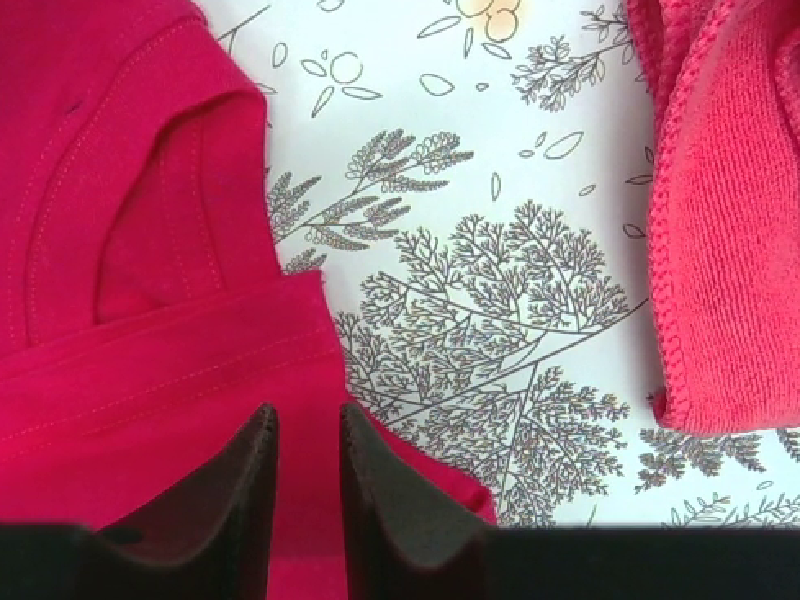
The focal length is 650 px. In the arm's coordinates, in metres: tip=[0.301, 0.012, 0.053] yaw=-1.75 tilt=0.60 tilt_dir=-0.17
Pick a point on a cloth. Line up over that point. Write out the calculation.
Cloth: pixel (732, 13)
Going straight down, the gripper lands at: (309, 374)
Offset right in the image ≈ 0.086 m
Offset up in the image ≈ 0.087 m
Image right, in the arm's axes = (cos(yaw), sin(yaw)) = (cos(-1.75), sin(-1.75)) = (-0.178, -0.984)
Image up, in the arm's axes = (-sin(yaw), cos(yaw)) = (0.984, -0.178)
Move = offset right × image right + offset up × image up = 0.086 × (-0.178, -0.984) + 0.087 × (0.984, -0.178) = (0.070, -0.100) m
New position = tip + move = (0.301, 0.012) + (0.070, -0.100) = (0.371, -0.088) m
Distance to move = √(0.070² + (-0.100)²) = 0.122 m
Lined up already (within 0.02 m)? 0.122 ≥ 0.02, so no
